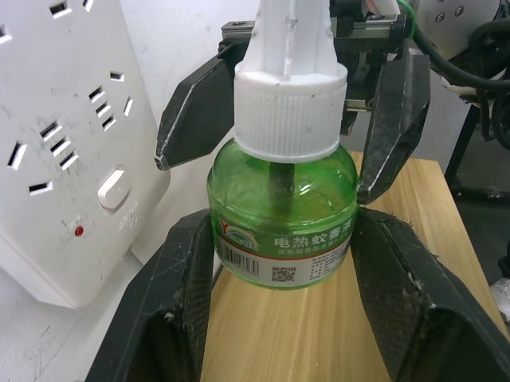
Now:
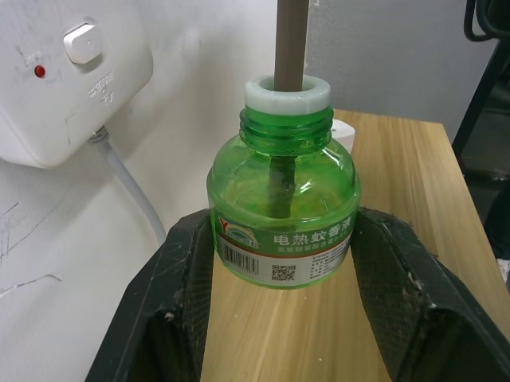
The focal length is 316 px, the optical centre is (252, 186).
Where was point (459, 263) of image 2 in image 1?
hidden
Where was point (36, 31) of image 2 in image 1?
[76, 199]
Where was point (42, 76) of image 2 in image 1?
[81, 233]
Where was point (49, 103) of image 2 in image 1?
[86, 253]
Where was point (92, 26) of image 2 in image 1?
[121, 172]
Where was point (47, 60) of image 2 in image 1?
[85, 218]
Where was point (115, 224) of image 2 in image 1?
hidden
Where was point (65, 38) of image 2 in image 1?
[99, 192]
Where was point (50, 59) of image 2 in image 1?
[87, 216]
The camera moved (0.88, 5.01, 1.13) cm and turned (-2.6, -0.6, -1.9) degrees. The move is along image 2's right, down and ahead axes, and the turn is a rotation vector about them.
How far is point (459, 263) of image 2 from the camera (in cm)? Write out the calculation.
Same point in image 1: hidden, so can't triangulate
Depth ≈ 30.1 cm
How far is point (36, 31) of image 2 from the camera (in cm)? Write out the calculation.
Same point in image 1: (76, 199)
Lens distortion: small
Without the rotation = (76, 199) rotated by (2.6, 0.6, 1.9) degrees = (80, 179)
Disparity in y = 179 - 31 = 148 px
Pixels from centre = 179 - 186 = -7 px
Depth = (focal length · move down - pixels from centre · move ahead) / disparity = (316 · 5.01 - (-7) · 1.13) / 148 = (1583.16 - (-7.91)) / 148 = 1591.07 / 148 = 10.8 cm
